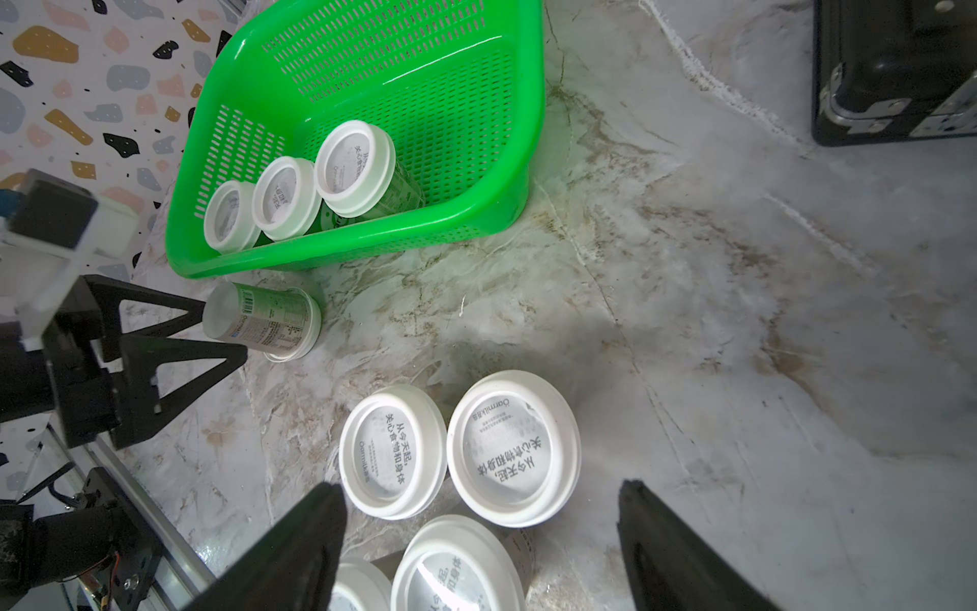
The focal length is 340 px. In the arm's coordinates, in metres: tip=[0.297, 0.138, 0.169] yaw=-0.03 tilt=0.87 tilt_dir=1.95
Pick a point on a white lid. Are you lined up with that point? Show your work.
White lid: pixel (513, 434)
Where the gripper would land if lowered vertically: (552, 467)
Error right in the picture ≈ -0.021 m
Error up in the picture ≈ 0.013 m
Picture right, in the arm's axes = (cos(yaw), sin(yaw)) = (cos(-0.03), sin(-0.03)) = (1.000, -0.030)
Picture up, in the arm's axes = (-sin(yaw), cos(yaw)) = (0.030, 1.000)
Move = error right × picture right + error up × picture up = -0.021 × (1.000, -0.030) + 0.013 × (0.030, 1.000) = (-0.021, 0.014) m
Goal = tip + move = (0.297, 0.138) + (-0.021, 0.014) = (0.276, 0.152) m
Length of the move = √((-0.021)² + 0.014²) = 0.025 m
Lined up (within 0.02 m)? 0.025 ≥ 0.02, so no
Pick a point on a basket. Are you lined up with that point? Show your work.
Basket: pixel (429, 68)
Where the gripper would land if lowered vertically: (552, 467)
Error right in the picture ≈ -0.128 m
Error up in the picture ≈ 0.354 m
Picture right, in the arm's axes = (cos(yaw), sin(yaw)) = (cos(-0.03), sin(-0.03)) = (1.000, -0.030)
Picture up, in the arm's axes = (-sin(yaw), cos(yaw)) = (0.030, 1.000)
Move = error right × picture right + error up × picture up = -0.128 × (1.000, -0.030) + 0.354 × (0.030, 1.000) = (-0.117, 0.358) m
Goal = tip + move = (0.297, 0.138) + (-0.117, 0.358) = (0.180, 0.496) m
Length of the move = √((-0.117)² + 0.358²) = 0.377 m
Lined up (within 0.02 m)? 0.377 ≥ 0.02, so no
